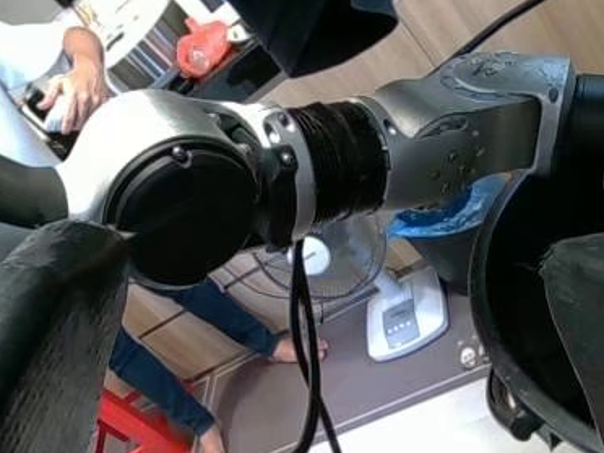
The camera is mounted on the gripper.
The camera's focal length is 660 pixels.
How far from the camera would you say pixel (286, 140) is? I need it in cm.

27.8 centimetres

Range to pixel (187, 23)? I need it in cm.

129.6 centimetres

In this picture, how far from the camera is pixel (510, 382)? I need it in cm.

27.5 centimetres

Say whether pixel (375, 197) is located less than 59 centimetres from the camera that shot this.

Yep

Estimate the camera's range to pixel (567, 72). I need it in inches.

12.3 inches

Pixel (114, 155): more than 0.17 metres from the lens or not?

Yep

